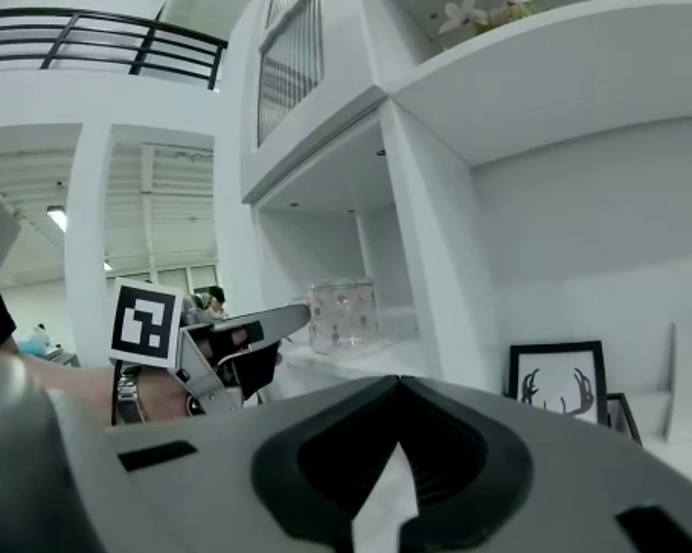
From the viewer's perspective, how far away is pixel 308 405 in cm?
7.5

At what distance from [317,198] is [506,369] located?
1.396 ft

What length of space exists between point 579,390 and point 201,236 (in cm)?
479.8

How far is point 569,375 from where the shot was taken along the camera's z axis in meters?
0.225

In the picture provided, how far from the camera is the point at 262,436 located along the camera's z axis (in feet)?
0.189

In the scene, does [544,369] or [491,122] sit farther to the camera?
[544,369]

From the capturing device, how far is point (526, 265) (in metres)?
0.292

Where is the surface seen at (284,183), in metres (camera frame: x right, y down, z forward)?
(-0.086, -0.122, 0.300)

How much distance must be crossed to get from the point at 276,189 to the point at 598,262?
19.00 inches

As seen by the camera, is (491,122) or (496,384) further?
(496,384)

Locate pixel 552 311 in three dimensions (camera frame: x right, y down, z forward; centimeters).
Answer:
(31.7, 6.0, 26.7)

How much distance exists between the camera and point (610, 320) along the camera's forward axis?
198 mm

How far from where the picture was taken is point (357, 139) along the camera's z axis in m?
0.209

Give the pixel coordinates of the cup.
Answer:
(342, 314)

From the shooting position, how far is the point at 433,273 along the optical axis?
0.176m

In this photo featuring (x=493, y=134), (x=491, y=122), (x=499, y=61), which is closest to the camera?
(x=499, y=61)

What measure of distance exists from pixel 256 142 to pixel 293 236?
0.540ft

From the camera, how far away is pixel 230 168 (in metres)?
1.196
